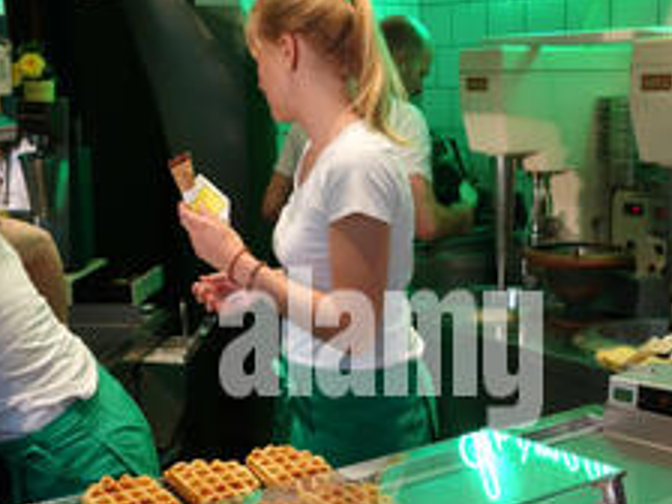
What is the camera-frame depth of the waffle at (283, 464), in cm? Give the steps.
Edges: (247, 468), (326, 462)
Physical span across the view ≈ 15.9 cm
Span in pixels = √((326 − 247)² + (468 − 462)²) = 79 px
Focal length ≈ 1150 px
Distance from the camera = focal length × physical span ÷ span in pixels = 1150 × 15.9 ÷ 79 = 231.5 cm
